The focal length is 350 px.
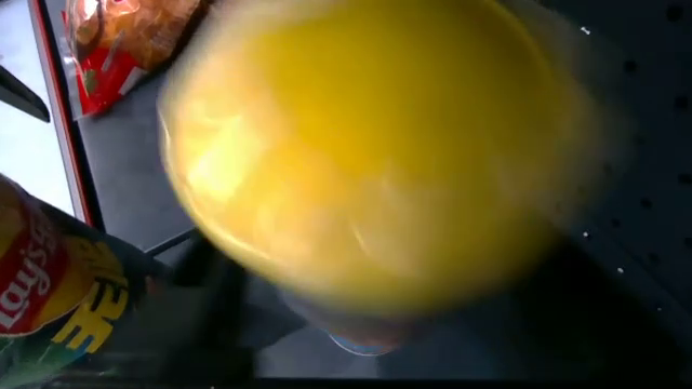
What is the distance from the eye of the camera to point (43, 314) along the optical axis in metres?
0.10

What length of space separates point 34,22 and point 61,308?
479mm

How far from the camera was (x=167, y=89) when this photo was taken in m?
0.35

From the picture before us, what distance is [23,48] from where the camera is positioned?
40.1cm

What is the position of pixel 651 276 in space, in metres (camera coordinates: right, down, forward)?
(0.175, 0.045, 0.203)

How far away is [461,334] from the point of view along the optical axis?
9.32 inches

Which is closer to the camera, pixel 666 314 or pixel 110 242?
pixel 110 242

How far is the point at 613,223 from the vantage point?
209 millimetres

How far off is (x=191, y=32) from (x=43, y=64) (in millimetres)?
178

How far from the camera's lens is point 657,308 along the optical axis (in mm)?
209

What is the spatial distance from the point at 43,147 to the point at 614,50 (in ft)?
1.44

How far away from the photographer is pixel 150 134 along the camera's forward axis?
1.083 ft

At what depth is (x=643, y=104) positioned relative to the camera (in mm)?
163

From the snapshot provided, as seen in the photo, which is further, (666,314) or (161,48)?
(161,48)

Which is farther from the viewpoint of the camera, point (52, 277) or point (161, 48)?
point (161, 48)

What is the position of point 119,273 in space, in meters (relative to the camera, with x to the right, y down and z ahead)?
(-0.089, 0.031, 0.141)

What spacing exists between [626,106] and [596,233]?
0.09 m
